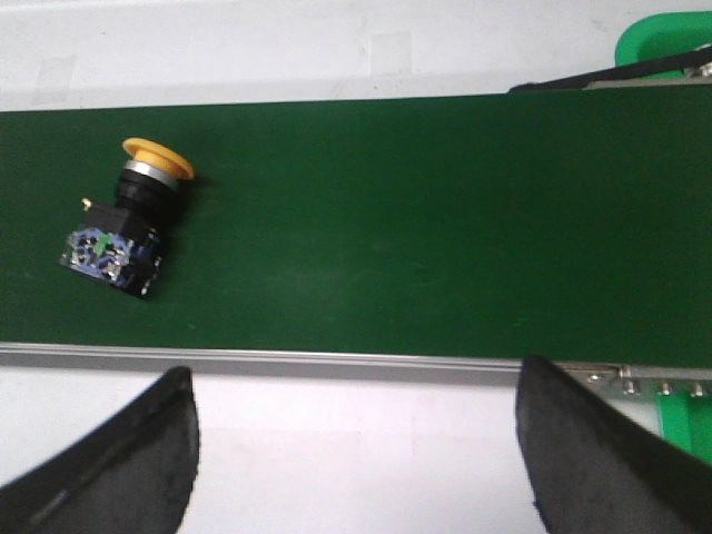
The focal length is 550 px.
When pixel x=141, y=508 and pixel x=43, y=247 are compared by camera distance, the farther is pixel x=43, y=247.
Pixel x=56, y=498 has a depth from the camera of 6.8 centimetres.
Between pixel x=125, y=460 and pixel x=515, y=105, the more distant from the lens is pixel x=515, y=105.
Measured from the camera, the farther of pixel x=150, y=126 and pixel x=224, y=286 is pixel x=150, y=126.
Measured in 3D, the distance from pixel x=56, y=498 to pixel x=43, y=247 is 28.5 centimetres.
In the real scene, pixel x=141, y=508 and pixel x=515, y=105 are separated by 27.9 centimetres, point to point.
